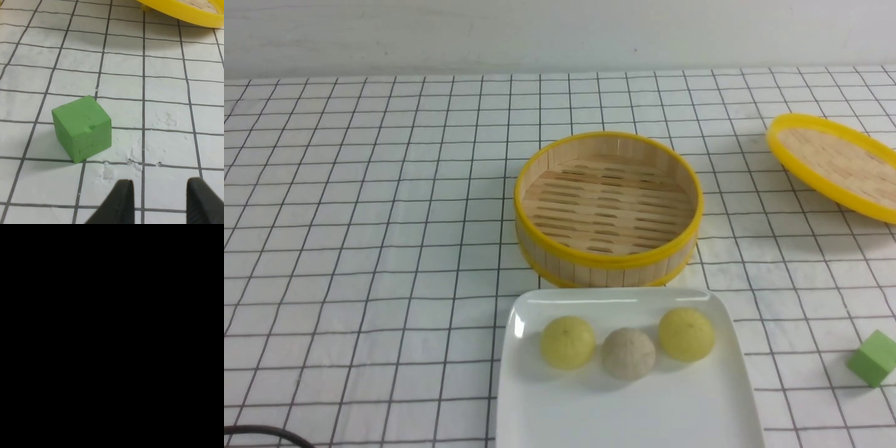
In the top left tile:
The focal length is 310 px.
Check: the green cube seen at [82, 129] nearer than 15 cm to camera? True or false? False.
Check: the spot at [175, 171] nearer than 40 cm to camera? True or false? True.
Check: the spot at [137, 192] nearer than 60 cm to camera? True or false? True.
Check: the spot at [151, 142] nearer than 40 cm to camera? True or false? True.
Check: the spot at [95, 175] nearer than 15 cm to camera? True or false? False.
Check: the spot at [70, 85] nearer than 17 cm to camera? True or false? False.
